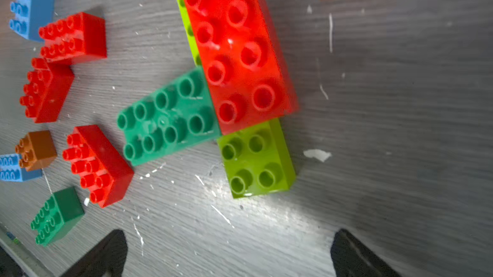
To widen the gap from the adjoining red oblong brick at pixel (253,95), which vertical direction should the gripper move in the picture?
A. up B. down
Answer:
B.
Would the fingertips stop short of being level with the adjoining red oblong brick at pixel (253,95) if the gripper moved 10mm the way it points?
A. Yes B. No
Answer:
A.
